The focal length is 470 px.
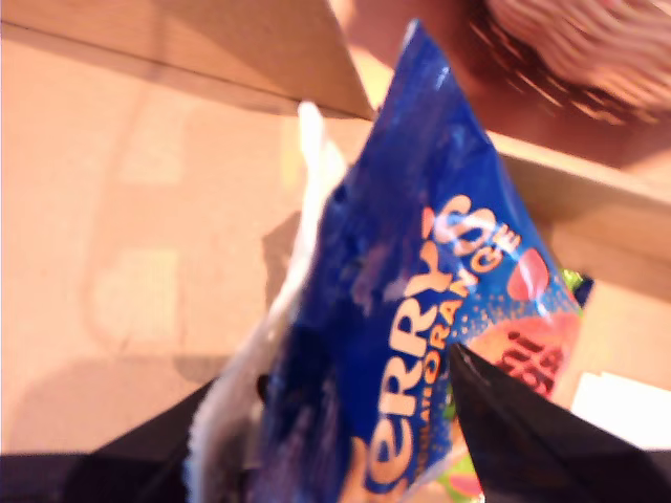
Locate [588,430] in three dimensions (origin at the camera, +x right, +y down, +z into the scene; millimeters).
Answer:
(44, 31, 84)

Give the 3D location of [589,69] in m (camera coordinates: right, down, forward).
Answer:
(0.092, -0.070, 0.178)

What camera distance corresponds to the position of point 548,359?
14.3cm

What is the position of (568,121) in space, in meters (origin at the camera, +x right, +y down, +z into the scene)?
(0.099, -0.060, 0.210)

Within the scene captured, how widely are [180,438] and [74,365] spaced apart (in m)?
0.137

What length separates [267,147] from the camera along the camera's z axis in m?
0.202

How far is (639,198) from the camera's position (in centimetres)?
14.9

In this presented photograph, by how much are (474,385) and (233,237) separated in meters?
0.124

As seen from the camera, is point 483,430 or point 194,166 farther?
point 194,166

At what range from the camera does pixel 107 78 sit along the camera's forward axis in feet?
0.656

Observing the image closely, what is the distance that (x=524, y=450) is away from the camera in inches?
3.44

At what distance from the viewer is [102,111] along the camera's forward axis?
0.654 feet

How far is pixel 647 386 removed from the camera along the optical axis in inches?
8.07

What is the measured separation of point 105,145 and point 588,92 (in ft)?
0.687

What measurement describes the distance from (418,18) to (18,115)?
17.5 cm

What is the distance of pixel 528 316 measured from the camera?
136mm

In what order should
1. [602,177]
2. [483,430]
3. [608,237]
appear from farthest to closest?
[608,237] → [602,177] → [483,430]

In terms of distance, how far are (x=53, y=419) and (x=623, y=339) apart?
24.1 cm

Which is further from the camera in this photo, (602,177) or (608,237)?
(608,237)

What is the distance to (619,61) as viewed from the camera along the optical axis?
167mm

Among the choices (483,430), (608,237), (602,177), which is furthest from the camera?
(608,237)

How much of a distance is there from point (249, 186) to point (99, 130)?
6.6cm

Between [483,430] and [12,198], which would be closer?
[483,430]
